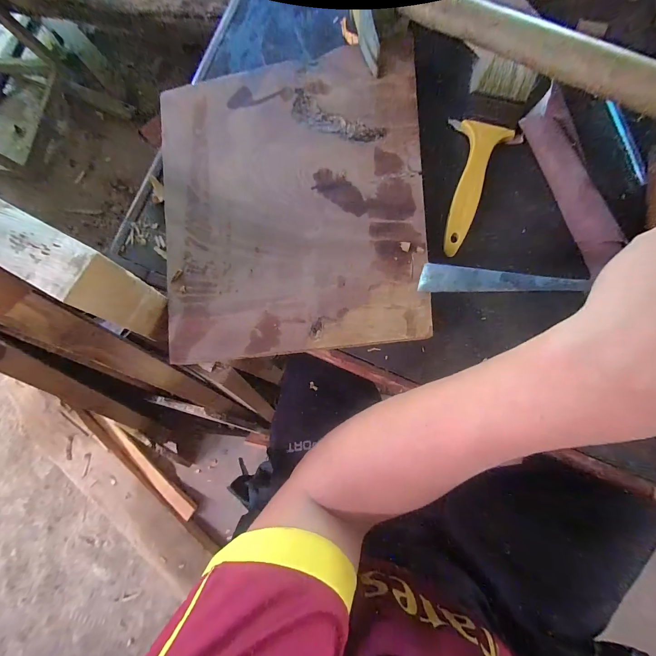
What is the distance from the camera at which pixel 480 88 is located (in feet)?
0.905

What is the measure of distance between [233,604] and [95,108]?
1.716 metres

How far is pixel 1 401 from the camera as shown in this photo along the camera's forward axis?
3.589ft

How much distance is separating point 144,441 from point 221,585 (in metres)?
0.824

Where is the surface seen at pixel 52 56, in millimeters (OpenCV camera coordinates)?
(-1062, -1045, 1226)

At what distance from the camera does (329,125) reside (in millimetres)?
277

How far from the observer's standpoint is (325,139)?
0.277m

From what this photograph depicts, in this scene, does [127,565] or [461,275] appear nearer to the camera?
[461,275]

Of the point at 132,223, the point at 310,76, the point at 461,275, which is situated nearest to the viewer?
the point at 461,275

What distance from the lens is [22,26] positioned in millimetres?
1201

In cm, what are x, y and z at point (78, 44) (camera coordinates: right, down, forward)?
(-104.7, -118.8, 133.3)

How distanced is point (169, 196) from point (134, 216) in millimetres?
57

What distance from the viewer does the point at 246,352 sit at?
10.19 inches

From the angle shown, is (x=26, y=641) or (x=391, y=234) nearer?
(x=391, y=234)

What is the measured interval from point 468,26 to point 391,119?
0.083 m

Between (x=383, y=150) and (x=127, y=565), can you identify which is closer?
(x=383, y=150)

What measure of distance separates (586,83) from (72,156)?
1569mm

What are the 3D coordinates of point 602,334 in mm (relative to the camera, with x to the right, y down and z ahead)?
(116, 3, 134)

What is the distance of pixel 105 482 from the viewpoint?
0.955 metres

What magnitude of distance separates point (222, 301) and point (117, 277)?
0.076 metres

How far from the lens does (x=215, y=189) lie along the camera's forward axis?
27.8 cm

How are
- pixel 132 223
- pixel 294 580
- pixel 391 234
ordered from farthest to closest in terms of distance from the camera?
1. pixel 132 223
2. pixel 391 234
3. pixel 294 580

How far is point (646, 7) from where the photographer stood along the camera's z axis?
273 millimetres
